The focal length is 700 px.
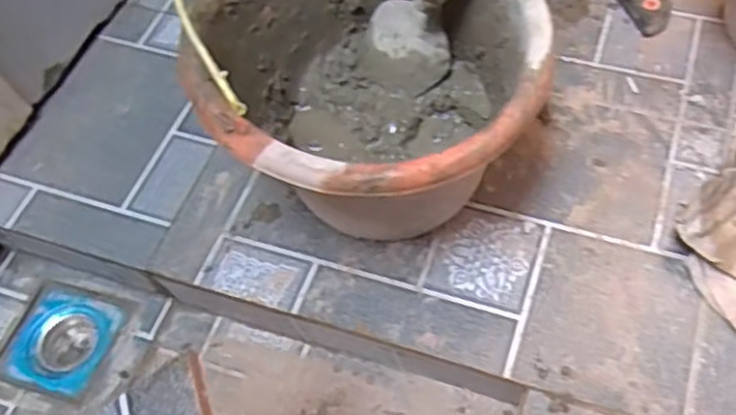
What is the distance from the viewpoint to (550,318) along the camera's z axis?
605 millimetres

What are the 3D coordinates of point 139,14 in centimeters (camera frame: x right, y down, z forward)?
(-27.6, -23.7, 89.3)

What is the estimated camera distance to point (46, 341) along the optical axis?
79.2 cm

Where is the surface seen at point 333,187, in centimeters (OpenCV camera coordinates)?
(-2.1, -1.4, 48.2)

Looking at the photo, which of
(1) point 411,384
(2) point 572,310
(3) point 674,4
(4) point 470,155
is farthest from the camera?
(3) point 674,4

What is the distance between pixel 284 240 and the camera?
69.0cm

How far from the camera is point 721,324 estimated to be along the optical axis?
0.571 m

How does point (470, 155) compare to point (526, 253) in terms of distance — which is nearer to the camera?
point (470, 155)

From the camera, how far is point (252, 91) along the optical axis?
65.8cm

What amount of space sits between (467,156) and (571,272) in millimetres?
209

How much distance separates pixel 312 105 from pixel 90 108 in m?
0.285

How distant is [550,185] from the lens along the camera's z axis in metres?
0.670

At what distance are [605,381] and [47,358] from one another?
580 millimetres

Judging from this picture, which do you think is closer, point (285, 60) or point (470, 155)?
point (470, 155)

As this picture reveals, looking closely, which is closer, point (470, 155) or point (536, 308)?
point (470, 155)

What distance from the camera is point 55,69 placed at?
0.843 m

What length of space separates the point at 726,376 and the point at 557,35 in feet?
1.326

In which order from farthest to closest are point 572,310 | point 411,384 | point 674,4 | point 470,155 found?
point 674,4
point 411,384
point 572,310
point 470,155

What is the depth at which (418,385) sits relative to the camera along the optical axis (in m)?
0.676

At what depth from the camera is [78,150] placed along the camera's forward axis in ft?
2.584

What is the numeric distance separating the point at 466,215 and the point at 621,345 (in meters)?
0.186

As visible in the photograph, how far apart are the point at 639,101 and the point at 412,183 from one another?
13.73 inches

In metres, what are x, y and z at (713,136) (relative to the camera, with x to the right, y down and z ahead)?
(0.347, -0.071, 0.665)
